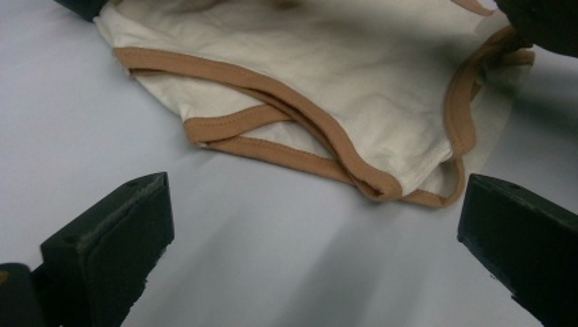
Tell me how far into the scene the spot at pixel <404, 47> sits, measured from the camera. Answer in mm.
204 millimeters
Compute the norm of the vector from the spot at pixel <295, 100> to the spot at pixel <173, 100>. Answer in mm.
61 millimeters
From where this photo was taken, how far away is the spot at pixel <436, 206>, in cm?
13.9 centimeters
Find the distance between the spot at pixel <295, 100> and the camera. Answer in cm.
14.8 centimeters
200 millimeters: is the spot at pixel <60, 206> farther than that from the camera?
no
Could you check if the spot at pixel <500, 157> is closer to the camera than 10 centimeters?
no
